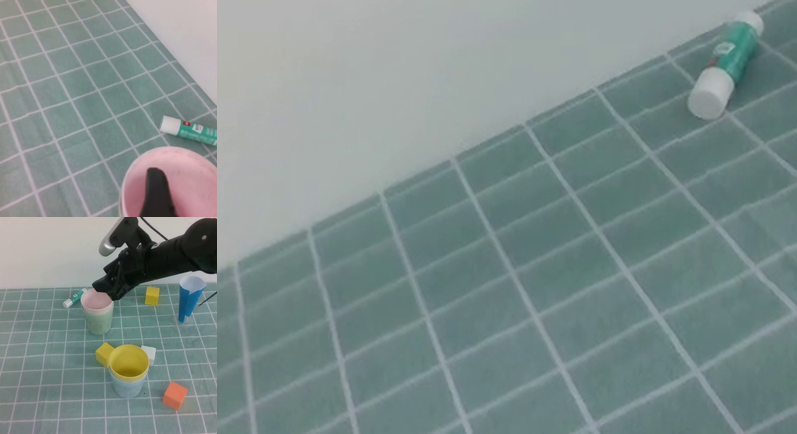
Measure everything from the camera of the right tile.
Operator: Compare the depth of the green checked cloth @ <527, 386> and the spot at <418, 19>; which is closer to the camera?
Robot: The green checked cloth @ <527, 386> is closest.
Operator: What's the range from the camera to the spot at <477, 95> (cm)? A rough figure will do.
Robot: Close to 62 cm.
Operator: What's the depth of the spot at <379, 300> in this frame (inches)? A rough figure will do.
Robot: Looks like 22 in.
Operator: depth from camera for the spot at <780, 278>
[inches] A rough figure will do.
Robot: It's roughly 17 in from the lens.
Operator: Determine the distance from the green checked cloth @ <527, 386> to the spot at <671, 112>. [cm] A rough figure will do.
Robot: Around 21 cm.
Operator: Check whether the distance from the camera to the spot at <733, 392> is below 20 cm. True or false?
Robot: false
